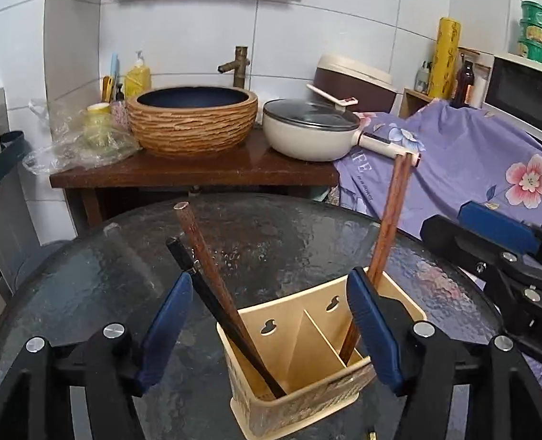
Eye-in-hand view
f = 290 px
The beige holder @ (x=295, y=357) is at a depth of 0.244 metres.
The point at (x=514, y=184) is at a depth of 0.620 metres.
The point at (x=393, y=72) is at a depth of 1.087 metres.
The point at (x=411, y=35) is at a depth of 0.991 metres.
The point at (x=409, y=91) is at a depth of 1.113 metres.
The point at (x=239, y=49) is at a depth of 0.868 metres.
